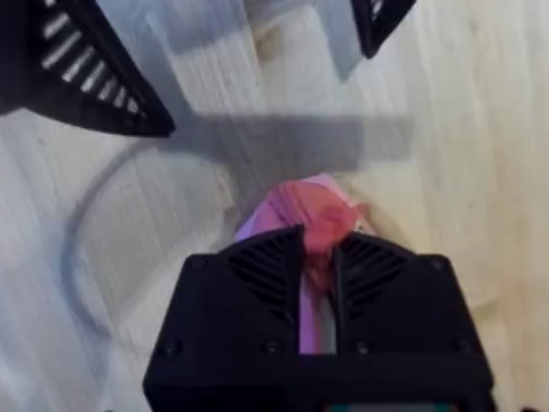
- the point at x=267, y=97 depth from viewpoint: 26.8 centimetres
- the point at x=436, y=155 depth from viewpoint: 28.3 centimetres
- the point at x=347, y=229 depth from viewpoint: 18.8 centimetres
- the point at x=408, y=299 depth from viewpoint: 14.2 centimetres
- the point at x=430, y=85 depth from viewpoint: 27.3 centimetres
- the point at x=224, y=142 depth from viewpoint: 27.2 centimetres
